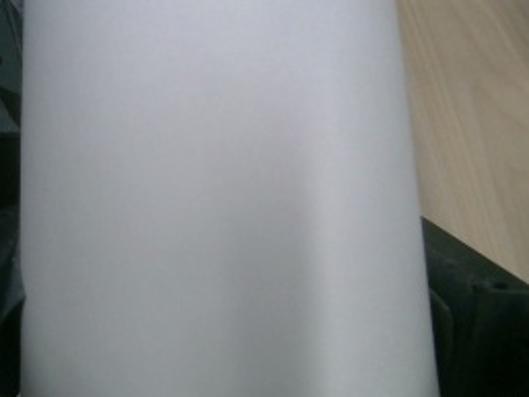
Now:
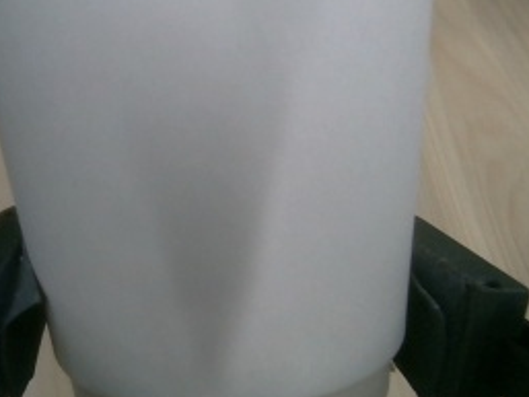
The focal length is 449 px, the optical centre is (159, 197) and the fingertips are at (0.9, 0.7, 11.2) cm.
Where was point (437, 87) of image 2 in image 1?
[479, 135]
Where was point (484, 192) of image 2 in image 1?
[527, 240]
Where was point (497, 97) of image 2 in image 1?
out of view
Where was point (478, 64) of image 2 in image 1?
[525, 112]
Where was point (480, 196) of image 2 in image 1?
[522, 244]
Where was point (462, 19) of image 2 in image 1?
[509, 66]
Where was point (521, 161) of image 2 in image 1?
out of view
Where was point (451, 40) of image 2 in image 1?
[497, 87]
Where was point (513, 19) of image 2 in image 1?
out of view
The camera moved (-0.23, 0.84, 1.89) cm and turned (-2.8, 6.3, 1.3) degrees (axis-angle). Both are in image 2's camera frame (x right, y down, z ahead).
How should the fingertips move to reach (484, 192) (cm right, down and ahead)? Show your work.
Same point in image 1: (527, 240)
Lens distortion: small
With the camera's turn undone = (527, 240) rotated by (2.8, -6.3, -1.3) degrees = (451, 208)
Disparity in x = 451 - 484 = -33 px
Pixels from centre = 451 - 159 = 292 px
Depth = (focal length · move right - pixels from centre · move ahead) / disparity = (449 · (-0.23) - 292 · 1.89) / (-33) = (-103.27 - 551.88) / (-33) = -655.15 / (-33) = 19.9 cm
Right of the camera ≈ 14.6 cm
Down from the camera ≈ -0.2 cm
From the fingertips = (right, down, depth) - fingertips = (14.6, -0.2, 19.9) - (0.9, 0.7, 11.2) = (13.7, -0.9, 8.7) cm
If I closed now, would that point be between the fingertips? no
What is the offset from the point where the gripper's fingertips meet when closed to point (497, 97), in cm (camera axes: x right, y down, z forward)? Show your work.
Same point in image 1: out of view, so can't triangulate
Depth ≈ 22.4 cm
Right of the camera = (x - centre x) · depth / focal length = (497 - 159) · 22.4 / 449 = 16.9 cm
Down from the camera = (y - centre y) · depth / focal length = (97 - 197) · 22.4 / 449 = -5.0 cm
From the fingertips = (right, down, depth) - fingertips = (16.9, -5.0, 22.4) - (0.9, 0.7, 11.2) = (16.0, -5.7, 11.2) cm
If I closed now, would that point be between the fingertips? no
